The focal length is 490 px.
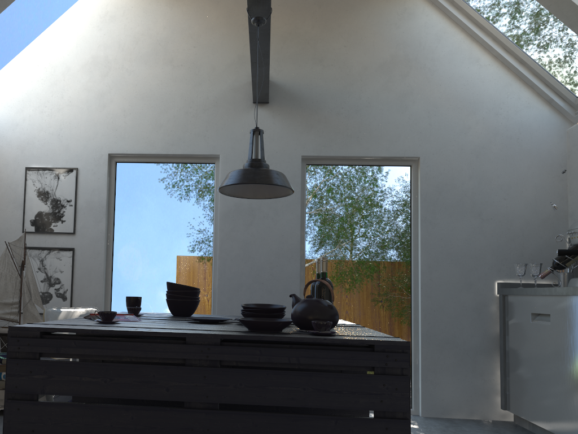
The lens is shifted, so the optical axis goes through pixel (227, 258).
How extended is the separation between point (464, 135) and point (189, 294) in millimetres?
2766

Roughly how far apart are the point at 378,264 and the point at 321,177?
2.89ft

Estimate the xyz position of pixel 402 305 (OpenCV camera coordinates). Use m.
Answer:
(1.45, 0.39, 4.12)

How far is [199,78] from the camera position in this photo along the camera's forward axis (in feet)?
14.1

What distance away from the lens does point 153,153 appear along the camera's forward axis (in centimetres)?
429

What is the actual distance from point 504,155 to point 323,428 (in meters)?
3.36

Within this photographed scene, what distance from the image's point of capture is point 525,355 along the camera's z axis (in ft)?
11.8

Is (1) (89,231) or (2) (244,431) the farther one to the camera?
(1) (89,231)

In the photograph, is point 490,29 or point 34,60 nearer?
point 490,29

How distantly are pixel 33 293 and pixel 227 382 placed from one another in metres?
2.51

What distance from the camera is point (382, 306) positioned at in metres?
4.13

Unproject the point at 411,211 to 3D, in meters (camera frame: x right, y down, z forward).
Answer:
(1.55, -0.40, 4.16)

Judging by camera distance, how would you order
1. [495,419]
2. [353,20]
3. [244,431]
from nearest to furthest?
[244,431]
[495,419]
[353,20]

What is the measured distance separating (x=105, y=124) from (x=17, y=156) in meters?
0.84

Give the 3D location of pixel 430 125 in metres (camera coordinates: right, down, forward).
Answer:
(1.71, -1.11, 4.13)

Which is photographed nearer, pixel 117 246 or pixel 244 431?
pixel 244 431

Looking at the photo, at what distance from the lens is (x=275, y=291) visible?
413cm

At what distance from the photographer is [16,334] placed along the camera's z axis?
1.89 meters

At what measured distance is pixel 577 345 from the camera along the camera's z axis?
300 centimetres

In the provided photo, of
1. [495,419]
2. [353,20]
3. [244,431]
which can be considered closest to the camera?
[244,431]

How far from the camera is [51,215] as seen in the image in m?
4.31

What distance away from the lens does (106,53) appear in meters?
4.38

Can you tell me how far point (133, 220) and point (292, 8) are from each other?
2.32 m
